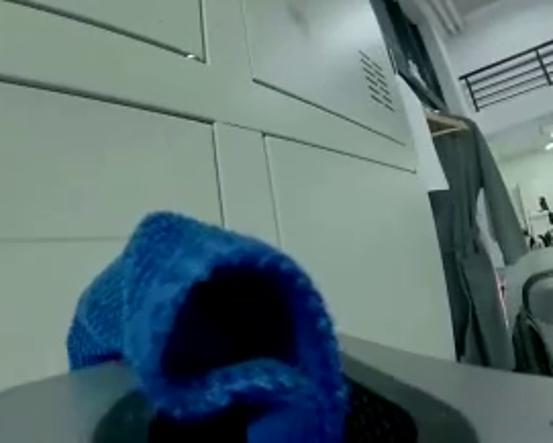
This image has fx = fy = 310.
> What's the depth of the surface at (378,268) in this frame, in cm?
22.0
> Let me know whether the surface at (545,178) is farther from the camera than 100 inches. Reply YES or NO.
YES
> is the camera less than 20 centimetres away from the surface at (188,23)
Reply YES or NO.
YES
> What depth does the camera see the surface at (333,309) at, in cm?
16.9
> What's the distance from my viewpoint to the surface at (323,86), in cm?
21.0
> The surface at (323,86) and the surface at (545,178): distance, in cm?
694.6
